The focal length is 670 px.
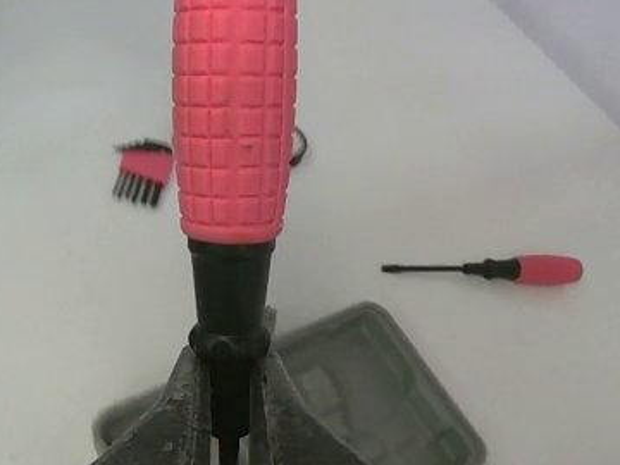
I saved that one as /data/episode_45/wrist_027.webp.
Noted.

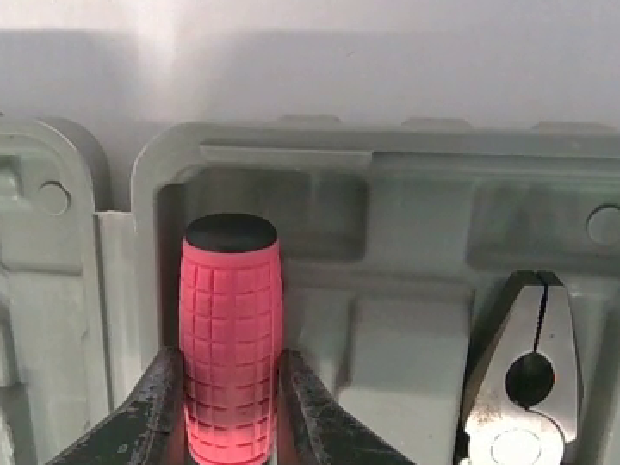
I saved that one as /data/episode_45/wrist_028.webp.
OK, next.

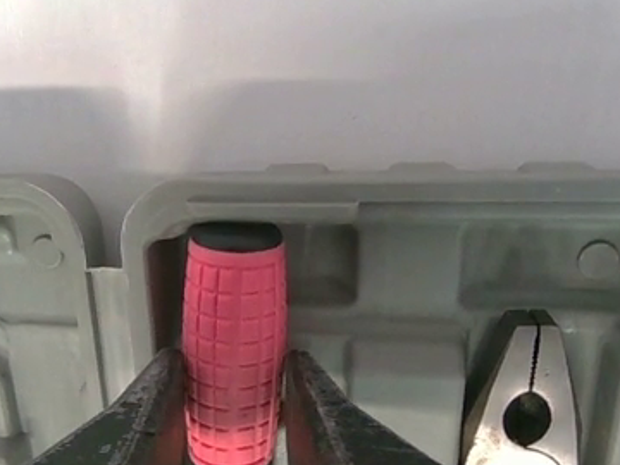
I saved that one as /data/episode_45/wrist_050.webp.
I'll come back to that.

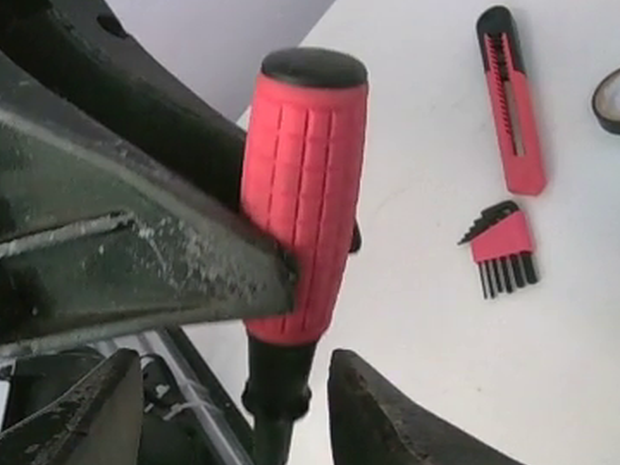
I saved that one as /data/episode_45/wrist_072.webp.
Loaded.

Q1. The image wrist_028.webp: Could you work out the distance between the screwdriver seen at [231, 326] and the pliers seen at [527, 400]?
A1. The distance is about 67 millimetres.

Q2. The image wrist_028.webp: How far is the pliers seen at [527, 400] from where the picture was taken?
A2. It's roughly 147 millimetres from the lens.

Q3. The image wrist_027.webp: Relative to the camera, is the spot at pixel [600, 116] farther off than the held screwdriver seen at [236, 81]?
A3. yes

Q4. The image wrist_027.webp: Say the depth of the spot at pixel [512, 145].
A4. It's about 643 millimetres away.

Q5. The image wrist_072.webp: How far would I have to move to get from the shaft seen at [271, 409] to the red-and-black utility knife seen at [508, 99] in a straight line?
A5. 379 millimetres

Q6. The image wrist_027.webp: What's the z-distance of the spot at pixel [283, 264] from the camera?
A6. 462 millimetres or so.

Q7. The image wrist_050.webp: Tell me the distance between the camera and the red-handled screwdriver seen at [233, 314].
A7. Somewhere near 129 millimetres.

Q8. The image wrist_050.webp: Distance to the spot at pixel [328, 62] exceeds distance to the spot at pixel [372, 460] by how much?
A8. 60 millimetres.

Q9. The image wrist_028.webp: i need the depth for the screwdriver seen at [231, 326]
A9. Roughly 132 millimetres.

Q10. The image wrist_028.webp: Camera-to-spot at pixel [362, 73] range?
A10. Around 149 millimetres.

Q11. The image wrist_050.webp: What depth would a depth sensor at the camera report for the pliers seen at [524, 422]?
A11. Roughly 147 millimetres from the viewpoint.

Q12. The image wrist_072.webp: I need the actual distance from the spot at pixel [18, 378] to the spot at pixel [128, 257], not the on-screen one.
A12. About 303 millimetres, straight-line.

